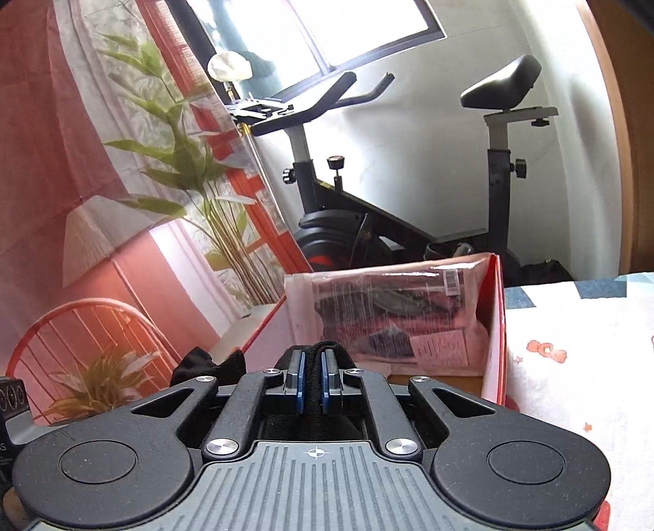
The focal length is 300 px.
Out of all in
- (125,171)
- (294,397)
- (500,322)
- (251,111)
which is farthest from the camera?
(251,111)

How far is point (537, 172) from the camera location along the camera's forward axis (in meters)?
0.786

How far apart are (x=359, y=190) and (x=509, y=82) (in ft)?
2.557

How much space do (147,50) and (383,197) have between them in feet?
3.231

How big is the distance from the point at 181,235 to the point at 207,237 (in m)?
0.073

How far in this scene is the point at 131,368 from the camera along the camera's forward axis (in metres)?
0.532

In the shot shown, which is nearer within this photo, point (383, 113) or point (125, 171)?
point (125, 171)

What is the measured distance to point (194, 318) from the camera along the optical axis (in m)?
0.676

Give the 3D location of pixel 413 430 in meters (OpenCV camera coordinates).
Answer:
(0.023, 0.033, 0.062)

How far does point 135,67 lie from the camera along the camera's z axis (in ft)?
1.732

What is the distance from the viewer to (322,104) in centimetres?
55.8

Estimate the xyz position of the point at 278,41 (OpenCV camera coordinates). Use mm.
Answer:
(-148, -1093, 1038)

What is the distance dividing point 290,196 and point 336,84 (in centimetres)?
59.1

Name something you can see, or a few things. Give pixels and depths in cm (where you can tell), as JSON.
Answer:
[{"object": "exercise bike", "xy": [368, 221], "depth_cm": 90.6}, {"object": "patterned cloth", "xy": [581, 335]}, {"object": "plastic-wrapped package", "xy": [388, 311], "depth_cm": 38.5}, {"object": "red chair", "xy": [82, 335], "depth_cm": 45.4}, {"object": "open red strawberry box", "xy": [497, 327], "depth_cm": 24.7}, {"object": "plant", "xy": [192, 176], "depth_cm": 68.6}]

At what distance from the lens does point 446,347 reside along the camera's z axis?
347 millimetres

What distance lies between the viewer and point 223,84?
3.761 feet

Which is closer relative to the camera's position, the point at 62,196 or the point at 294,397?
the point at 294,397

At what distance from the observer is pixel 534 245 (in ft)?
3.082
